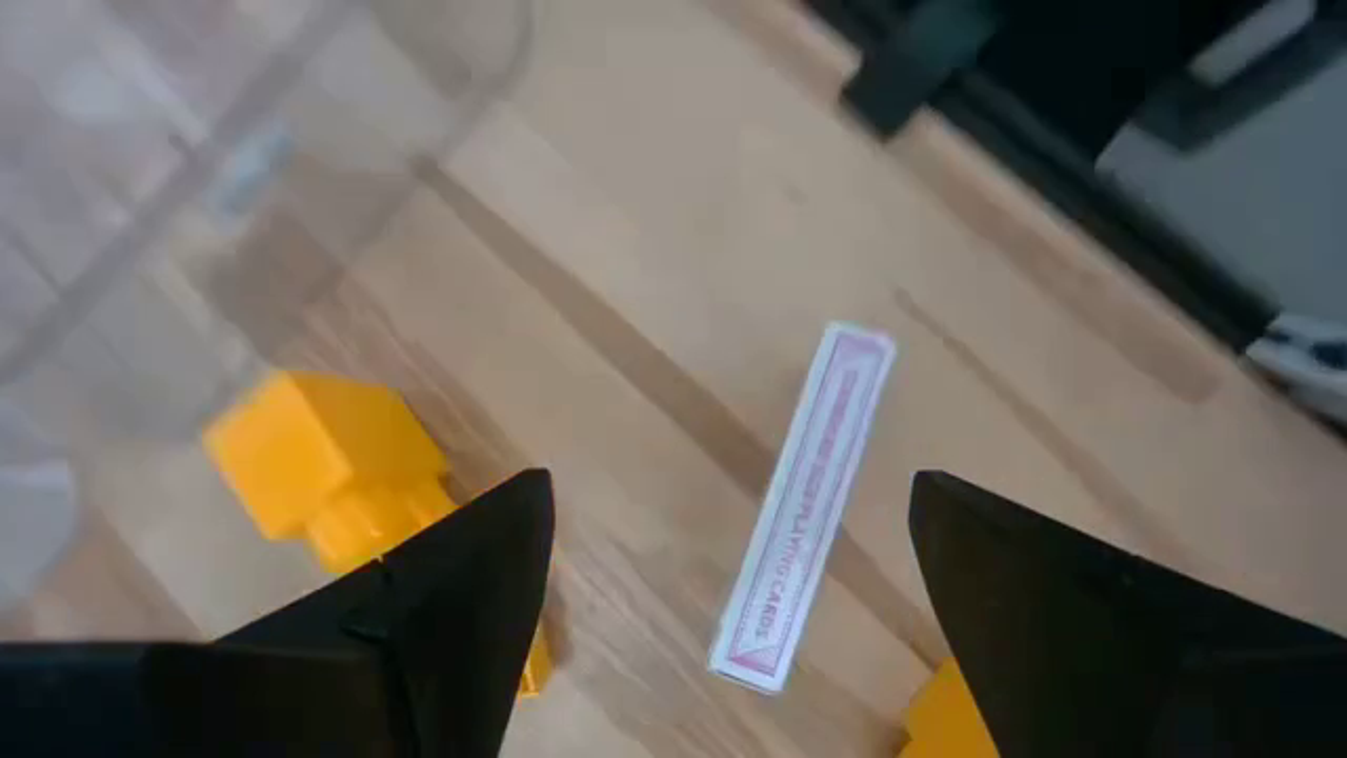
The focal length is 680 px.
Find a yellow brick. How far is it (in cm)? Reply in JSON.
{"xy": [327, 464], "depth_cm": 18.5}
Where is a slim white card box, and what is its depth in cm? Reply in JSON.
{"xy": [800, 506], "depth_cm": 22.9}
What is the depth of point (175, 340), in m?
0.264
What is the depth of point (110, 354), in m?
0.267
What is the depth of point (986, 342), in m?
0.231
